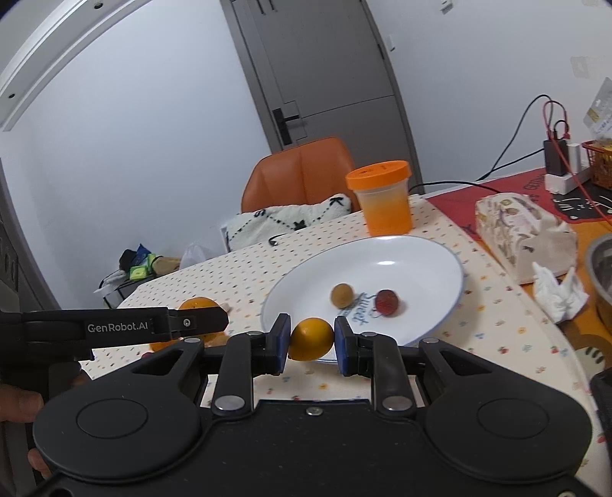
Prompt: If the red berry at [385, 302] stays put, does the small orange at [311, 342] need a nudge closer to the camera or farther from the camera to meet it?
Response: farther

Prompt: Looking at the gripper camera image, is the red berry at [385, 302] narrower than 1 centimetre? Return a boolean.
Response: false

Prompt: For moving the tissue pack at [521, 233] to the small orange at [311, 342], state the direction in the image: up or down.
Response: down

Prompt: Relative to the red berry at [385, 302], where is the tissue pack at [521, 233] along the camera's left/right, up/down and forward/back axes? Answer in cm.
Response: right: 13.5 centimetres / up: 6.6 centimetres / back: 3.7 centimetres

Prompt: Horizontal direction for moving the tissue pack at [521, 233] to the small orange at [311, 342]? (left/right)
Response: left

